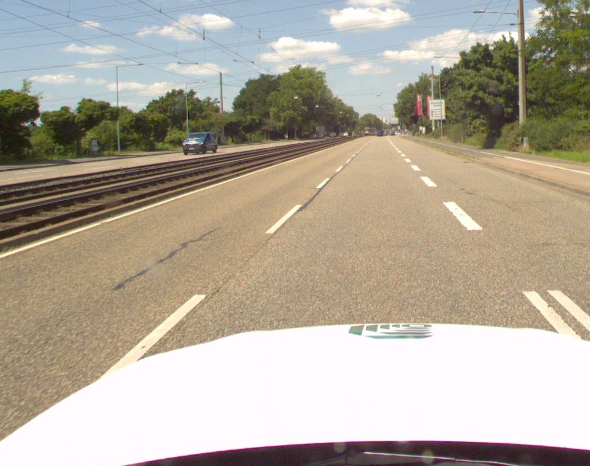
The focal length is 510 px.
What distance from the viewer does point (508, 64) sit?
31031mm

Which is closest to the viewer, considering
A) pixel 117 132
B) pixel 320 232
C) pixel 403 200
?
pixel 320 232

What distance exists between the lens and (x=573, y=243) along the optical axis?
20.8 ft

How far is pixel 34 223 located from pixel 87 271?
219 inches

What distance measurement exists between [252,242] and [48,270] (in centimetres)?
240

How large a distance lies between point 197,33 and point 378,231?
24.8 m

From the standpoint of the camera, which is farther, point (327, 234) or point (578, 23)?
point (578, 23)

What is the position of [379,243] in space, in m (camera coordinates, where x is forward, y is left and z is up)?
(7.01, -1.18, -0.14)

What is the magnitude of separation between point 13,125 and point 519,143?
110ft

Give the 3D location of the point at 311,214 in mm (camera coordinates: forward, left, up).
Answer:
(9640, -380, 335)

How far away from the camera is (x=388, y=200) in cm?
1108

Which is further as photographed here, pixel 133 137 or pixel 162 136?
pixel 162 136

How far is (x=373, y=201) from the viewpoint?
11126 millimetres

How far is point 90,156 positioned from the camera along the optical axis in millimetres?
48045

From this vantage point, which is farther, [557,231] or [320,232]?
[320,232]

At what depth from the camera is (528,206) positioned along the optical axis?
9.52 metres

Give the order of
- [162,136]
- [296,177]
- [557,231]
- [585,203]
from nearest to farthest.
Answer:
[557,231]
[585,203]
[296,177]
[162,136]

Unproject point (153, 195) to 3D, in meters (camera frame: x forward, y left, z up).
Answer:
(14.73, 3.67, 1.07)

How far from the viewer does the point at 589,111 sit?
23.1m

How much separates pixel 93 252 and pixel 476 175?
483 inches

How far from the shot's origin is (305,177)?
676 inches

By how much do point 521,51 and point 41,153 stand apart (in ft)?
134

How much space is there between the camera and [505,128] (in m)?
30.7
